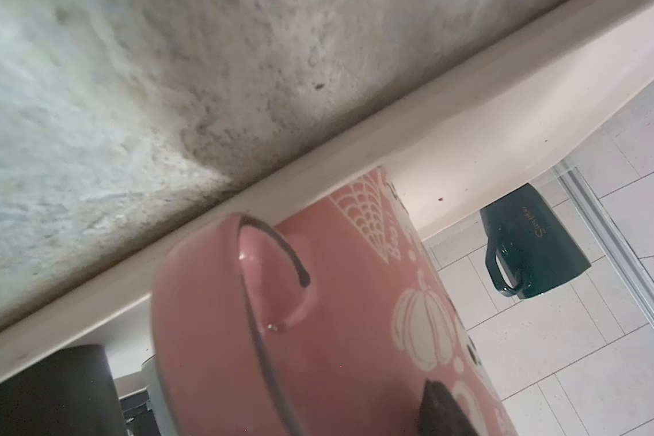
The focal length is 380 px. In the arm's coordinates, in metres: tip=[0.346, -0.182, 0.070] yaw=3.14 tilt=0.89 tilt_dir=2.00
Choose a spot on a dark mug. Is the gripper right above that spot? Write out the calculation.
Dark mug: pixel (533, 257)
Going straight down, the gripper lands at: (248, 195)
Error right in the image ≈ 0.223 m
Error up in the image ≈ -0.318 m
Image right, in the arm's axes = (cos(yaw), sin(yaw)) = (cos(3.14), sin(3.14)) = (-1.000, 0.002)
Image up, in the arm's axes = (-sin(yaw), cos(yaw)) = (-0.002, -1.000)
Move = error right * image right + error up * image up = 0.223 * (-1.000, 0.002) + (-0.318) * (-0.002, -1.000) = (-0.222, 0.318) m
Goal = tip + move = (0.346, -0.182) + (-0.222, 0.318) = (0.124, 0.136) m
Length of the move = sqrt((-0.222)^2 + 0.318^2) = 0.388 m
Lined up (within 0.02 m)? 0.388 >= 0.02, so no
